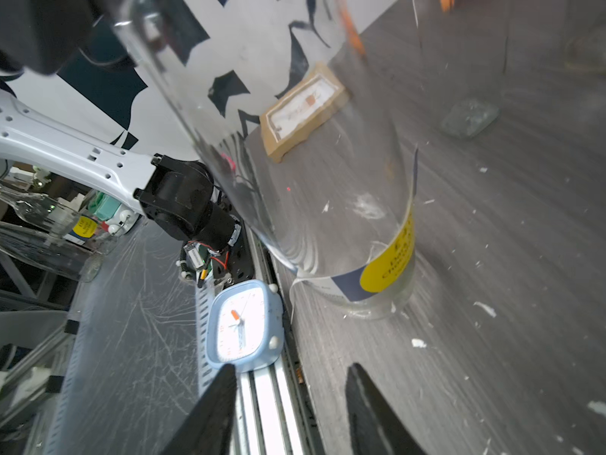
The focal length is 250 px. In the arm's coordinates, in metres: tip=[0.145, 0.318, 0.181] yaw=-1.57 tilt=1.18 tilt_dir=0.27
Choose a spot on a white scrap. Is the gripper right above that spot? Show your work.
White scrap: at (598, 406)
Going straight down, the gripper lands at: (405, 406)
Gap right in the picture ~ 0.114 m
Gap up in the picture ~ -0.003 m
Picture right, in the arm's axes = (cos(yaw), sin(yaw)) = (cos(-1.57), sin(-1.57)) = (0.001, -1.000)
Picture up, in the arm's axes = (-sin(yaw), cos(yaw)) = (1.000, 0.001)
Move = gap right * picture right + gap up * picture up = 0.114 * (0.001, -1.000) + (-0.003) * (1.000, 0.001) = (-0.003, -0.114) m
Target = tip + move = (0.145, 0.318) + (-0.003, -0.114) = (0.142, 0.204) m
Distance to move = sqrt((-0.003)**2 + (-0.114)**2) = 0.114 m
Lined up (within 0.02 m)? 0.114 >= 0.02, so no
